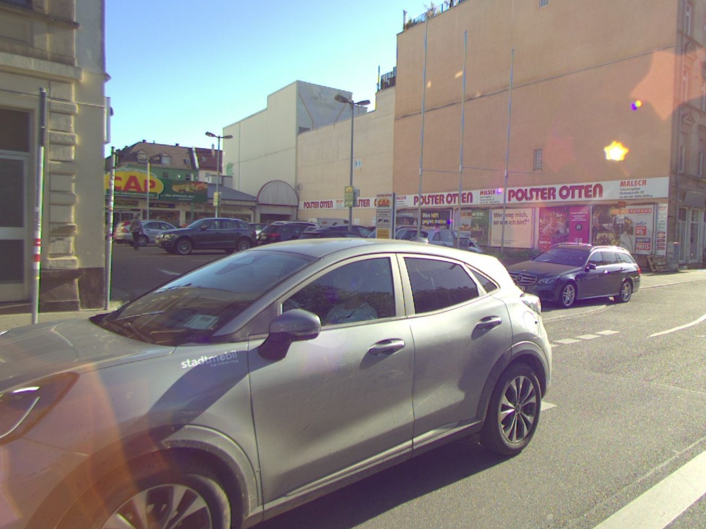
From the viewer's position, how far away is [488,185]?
36.2 metres

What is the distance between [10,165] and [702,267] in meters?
29.4

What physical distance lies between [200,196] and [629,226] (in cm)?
4100

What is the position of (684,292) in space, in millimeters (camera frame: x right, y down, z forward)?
(10157, 828, 15420)

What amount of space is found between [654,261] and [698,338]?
18751 mm

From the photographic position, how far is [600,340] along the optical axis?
317 inches

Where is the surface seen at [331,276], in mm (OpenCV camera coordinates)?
(-117, 63, 2933)

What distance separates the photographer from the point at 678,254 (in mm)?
25054

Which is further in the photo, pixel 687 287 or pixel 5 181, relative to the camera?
pixel 687 287

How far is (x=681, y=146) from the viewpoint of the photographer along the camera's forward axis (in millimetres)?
25542

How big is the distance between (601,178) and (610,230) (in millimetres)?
3045

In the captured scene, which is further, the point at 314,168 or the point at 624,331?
the point at 314,168

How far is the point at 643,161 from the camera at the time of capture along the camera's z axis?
87.2 feet

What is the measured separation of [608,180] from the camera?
28.3 m

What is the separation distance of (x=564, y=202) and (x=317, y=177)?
110 feet

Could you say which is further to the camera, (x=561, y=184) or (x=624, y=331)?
(x=561, y=184)

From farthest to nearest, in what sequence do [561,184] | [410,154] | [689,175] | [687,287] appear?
[410,154] → [561,184] → [689,175] → [687,287]

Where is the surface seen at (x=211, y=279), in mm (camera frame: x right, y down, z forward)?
(-977, 101, 3753)

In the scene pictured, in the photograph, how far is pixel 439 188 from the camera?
1609 inches

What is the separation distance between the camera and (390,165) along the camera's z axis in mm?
47031

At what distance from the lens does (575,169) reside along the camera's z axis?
3013 centimetres

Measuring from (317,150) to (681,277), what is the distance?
44419 mm

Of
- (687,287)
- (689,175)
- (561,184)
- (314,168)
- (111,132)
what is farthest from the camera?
(314,168)
